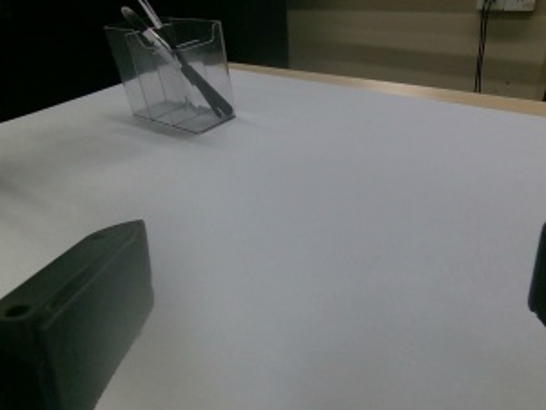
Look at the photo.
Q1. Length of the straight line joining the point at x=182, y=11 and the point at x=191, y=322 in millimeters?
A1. approx. 1029 mm

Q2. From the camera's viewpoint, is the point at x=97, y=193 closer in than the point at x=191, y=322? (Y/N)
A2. N

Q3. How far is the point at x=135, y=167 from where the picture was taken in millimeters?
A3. approx. 372 mm

